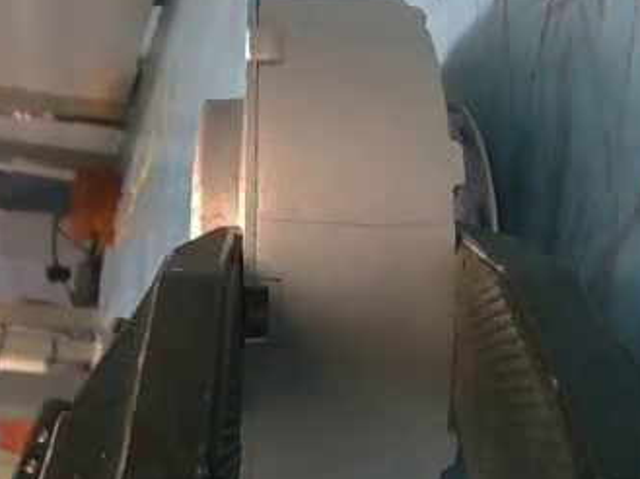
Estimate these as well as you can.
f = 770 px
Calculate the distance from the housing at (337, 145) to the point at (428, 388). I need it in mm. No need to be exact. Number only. 31
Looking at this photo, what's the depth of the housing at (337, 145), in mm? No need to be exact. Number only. 97
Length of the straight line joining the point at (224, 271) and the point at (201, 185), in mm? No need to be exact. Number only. 33
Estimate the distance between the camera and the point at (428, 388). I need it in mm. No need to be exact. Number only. 96
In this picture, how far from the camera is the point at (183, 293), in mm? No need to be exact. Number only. 78
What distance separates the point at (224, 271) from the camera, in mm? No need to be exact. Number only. 81
